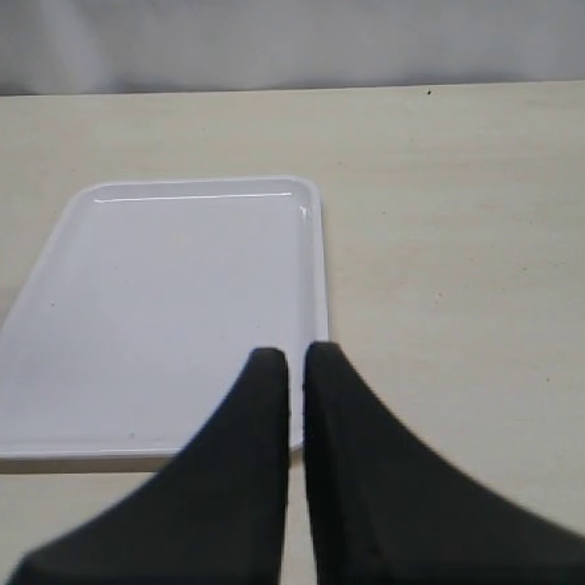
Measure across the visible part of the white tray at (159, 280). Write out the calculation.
Actual span ~ 19.4 cm
Edges: (4, 324), (326, 313)
Span in pixels = sqrt((326 - 4)**2 + (324 - 313)**2) = 322 px
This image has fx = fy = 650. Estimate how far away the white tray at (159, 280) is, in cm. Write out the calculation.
Distance from the camera = focal length * actual span / span in pixels = 650 * 19.4 / 322 = 39.2 cm
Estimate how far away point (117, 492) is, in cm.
31.0
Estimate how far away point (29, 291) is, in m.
0.421
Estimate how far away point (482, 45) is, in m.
0.668
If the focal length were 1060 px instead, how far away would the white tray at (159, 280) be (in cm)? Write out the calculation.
Distance from the camera = focal length * actual span / span in pixels = 1060 * 19.4 / 322 = 63.9 cm
